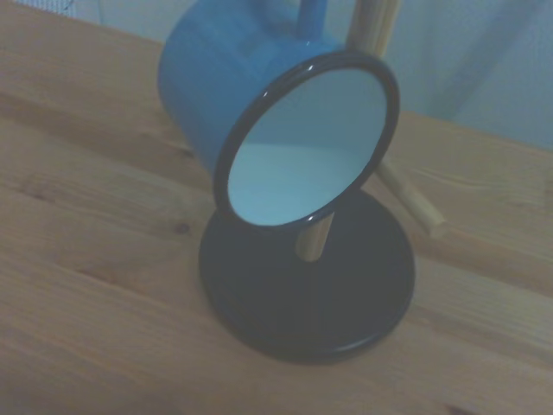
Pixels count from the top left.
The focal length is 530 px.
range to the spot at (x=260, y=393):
12.9 in
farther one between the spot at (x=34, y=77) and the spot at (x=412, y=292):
The spot at (x=34, y=77)
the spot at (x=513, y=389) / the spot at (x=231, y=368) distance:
7.1 in
